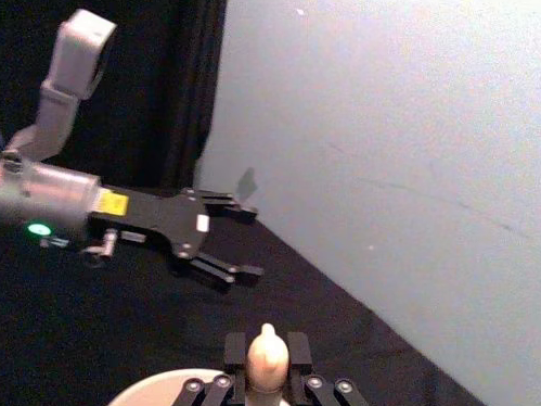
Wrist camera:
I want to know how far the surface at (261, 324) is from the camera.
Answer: The camera is 48.7 cm from the surface at (261, 324).
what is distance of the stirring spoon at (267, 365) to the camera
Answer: That's 14.4 cm.
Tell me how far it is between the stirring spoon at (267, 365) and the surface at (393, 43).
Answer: My estimate is 51.9 cm.
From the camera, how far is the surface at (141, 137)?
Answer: I'd say 95.7 cm.
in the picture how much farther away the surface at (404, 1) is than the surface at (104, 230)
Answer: Roughly 20.9 cm farther from the camera.
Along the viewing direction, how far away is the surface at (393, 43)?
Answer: That's 56.3 cm.
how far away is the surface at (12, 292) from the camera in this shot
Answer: Around 42.8 cm.
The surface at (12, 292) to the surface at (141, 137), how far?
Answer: About 58.2 cm, straight-line.
